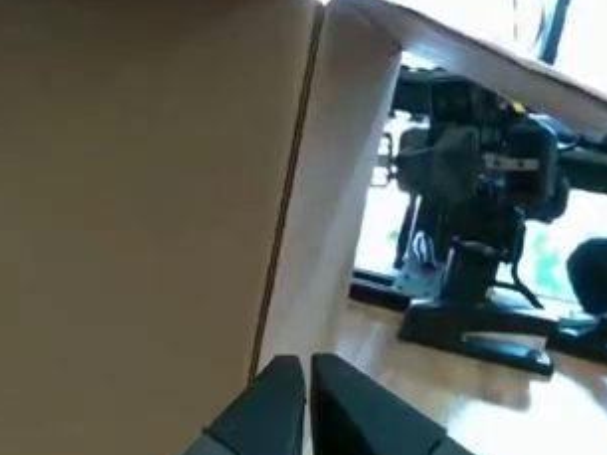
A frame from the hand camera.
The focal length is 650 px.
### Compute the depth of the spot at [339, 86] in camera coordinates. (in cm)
about 20.6 cm

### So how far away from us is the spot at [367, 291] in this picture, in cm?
about 71.3 cm

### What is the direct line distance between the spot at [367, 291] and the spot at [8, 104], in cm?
about 55.8 cm

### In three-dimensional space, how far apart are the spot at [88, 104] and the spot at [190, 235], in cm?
about 4.8 cm

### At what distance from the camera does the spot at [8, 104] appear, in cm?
about 18.8 cm

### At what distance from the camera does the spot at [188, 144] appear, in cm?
about 18.4 cm

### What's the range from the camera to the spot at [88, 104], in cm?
about 18.5 cm

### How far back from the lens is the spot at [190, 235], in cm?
about 19.0 cm

